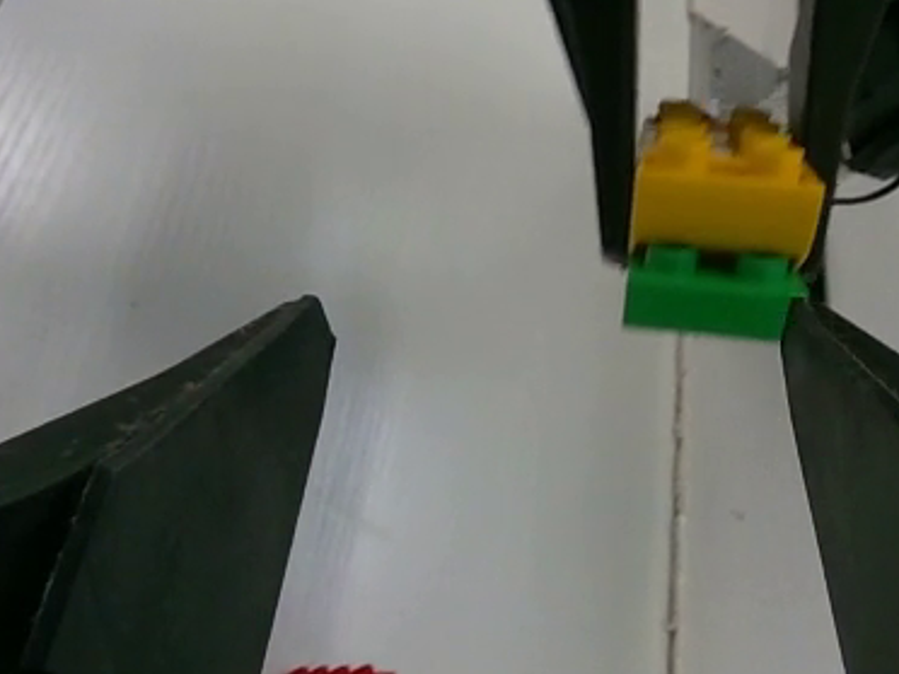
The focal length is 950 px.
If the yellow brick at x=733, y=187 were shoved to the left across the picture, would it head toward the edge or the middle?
the middle
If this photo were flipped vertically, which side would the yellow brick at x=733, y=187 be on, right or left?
right
